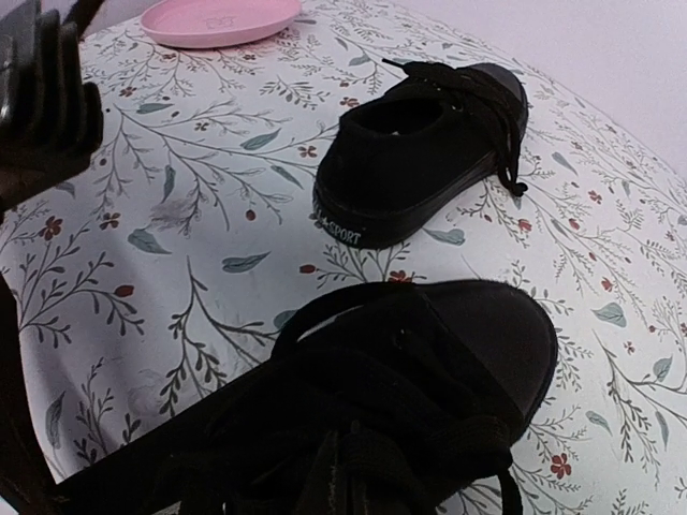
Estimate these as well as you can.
Query: Please report the distance between the lens and point 584,280. Use a full sentence.
Result: The estimated depth of point 584,280 from the camera is 216 millimetres.
Query: Work out how far point 125,184 is from the camera's viewpoint. Use a full sentence.
Result: The distance from the camera to point 125,184 is 211 millimetres.
Query: What's the camera depth reading for point 76,210? Use a full sentence.
Result: From the viewpoint of this photo, point 76,210 is 193 millimetres away.
Query: Estimate the depth separation of point 592,205 relative to point 609,453. Use a full sentence.
Result: Seen from the camera, point 592,205 lies further off than point 609,453 by about 119 millimetres.
Query: Depth estimate for point 573,98, please. Use a full sentence.
Result: The distance between the lens and point 573,98 is 403 millimetres.
Query: Looking at this photo, what's the depth of point 45,281? Use a full sentence.
Result: The camera is separated from point 45,281 by 163 millimetres.
Query: Tell me how far it is between point 584,280 and point 592,205. Use a full sentence.
Result: The distance of point 584,280 from point 592,205 is about 92 millimetres.
